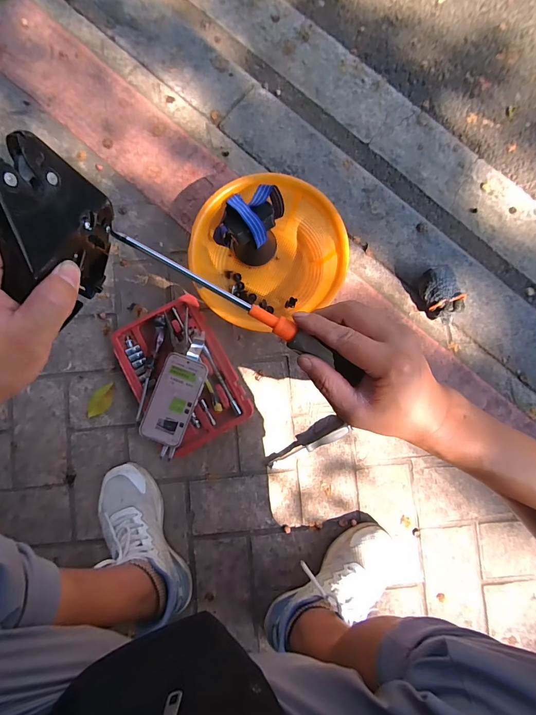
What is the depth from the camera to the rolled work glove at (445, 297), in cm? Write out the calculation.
Edge pixels: (442, 265), (442, 321)
Physical span across the line of sight ≈ 10.5 cm
Apparent span = 321 - 265 = 56 px
Focal length ≈ 330 px
Depth = focal length · physical span / apparent span = 330 · 10.5 / 56 = 61.9 cm
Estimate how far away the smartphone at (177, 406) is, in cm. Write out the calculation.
Edge pixels: (190, 357), (156, 442)
Physical span across the line of sight ≈ 15.5 cm
Apparent span = √((190 - 156)² + (442 - 357)²) = 92 px
Depth = focal length · physical span / apparent span = 330 · 15.5 / 92 = 55.6 cm
